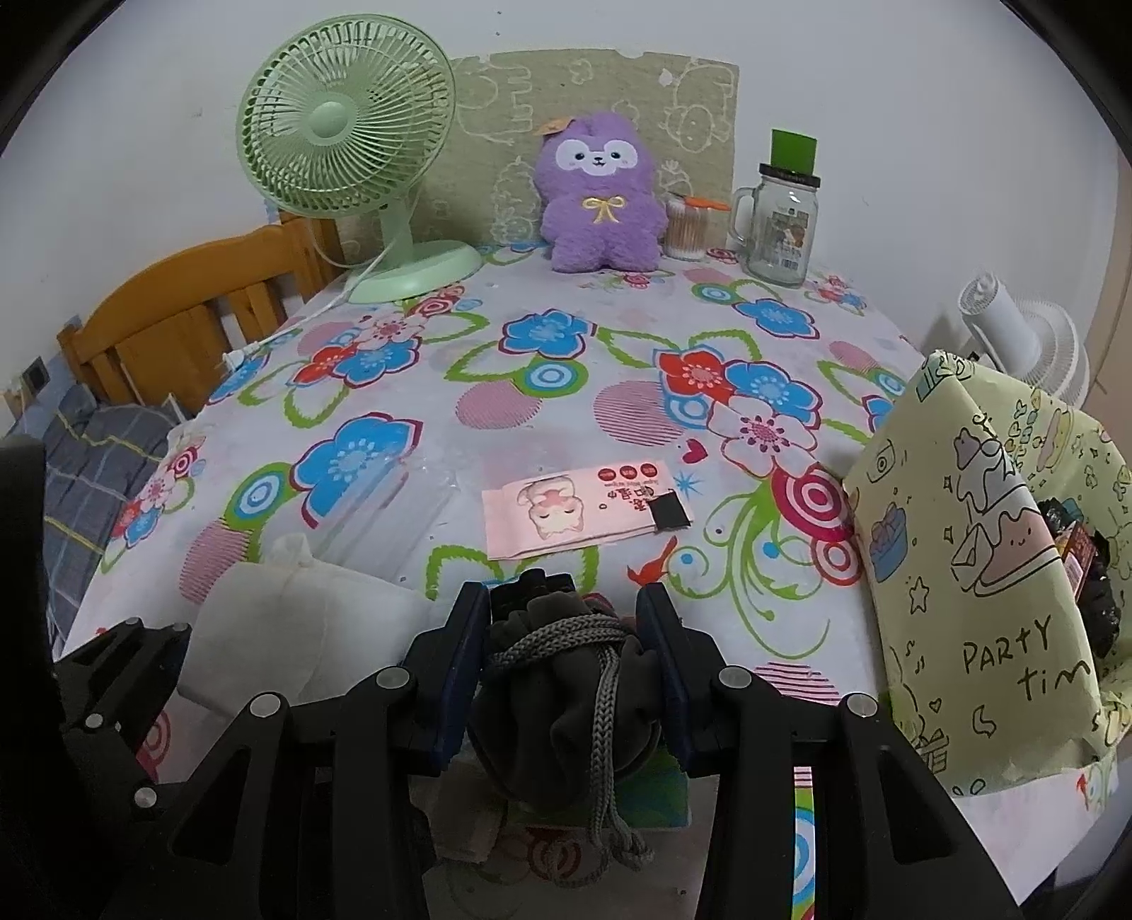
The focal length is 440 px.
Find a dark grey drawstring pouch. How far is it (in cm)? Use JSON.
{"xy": [567, 701], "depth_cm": 9.2}
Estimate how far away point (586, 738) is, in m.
0.08
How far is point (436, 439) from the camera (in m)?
0.24
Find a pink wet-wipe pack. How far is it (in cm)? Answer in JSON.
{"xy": [584, 510], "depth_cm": 19.2}
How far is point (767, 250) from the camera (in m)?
0.40
